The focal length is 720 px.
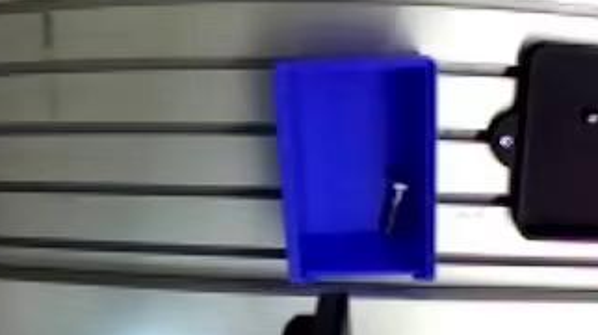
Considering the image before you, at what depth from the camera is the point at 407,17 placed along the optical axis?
0.505m

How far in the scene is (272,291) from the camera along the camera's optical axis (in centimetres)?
56.4

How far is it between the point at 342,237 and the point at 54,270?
0.835ft

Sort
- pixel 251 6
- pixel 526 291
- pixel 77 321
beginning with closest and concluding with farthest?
pixel 251 6 → pixel 526 291 → pixel 77 321

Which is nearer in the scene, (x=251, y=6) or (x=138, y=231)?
(x=251, y=6)

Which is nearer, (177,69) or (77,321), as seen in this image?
(177,69)

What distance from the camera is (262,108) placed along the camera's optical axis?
536mm

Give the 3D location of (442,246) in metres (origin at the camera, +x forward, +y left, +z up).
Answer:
(0.548, -0.112, -0.062)

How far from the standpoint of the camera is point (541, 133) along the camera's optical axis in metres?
0.509

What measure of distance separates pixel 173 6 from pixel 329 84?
0.433ft

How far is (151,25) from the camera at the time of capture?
1.734 ft

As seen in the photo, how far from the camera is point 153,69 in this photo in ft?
1.769

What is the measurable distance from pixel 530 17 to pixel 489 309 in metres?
0.231

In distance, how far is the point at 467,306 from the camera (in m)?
0.548

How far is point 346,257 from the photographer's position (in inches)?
20.80

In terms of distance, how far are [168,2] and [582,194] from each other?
0.349 m

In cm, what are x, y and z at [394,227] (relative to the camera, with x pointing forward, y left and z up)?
(53.9, -7.3, -4.6)

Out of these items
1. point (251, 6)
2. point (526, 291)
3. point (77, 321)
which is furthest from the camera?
point (77, 321)

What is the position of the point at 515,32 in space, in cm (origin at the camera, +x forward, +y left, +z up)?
(49.8, -15.5, 10.0)

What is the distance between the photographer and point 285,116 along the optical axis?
1.511 feet

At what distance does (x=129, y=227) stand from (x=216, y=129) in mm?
112

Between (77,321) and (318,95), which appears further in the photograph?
(77,321)

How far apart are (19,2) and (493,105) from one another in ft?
1.255
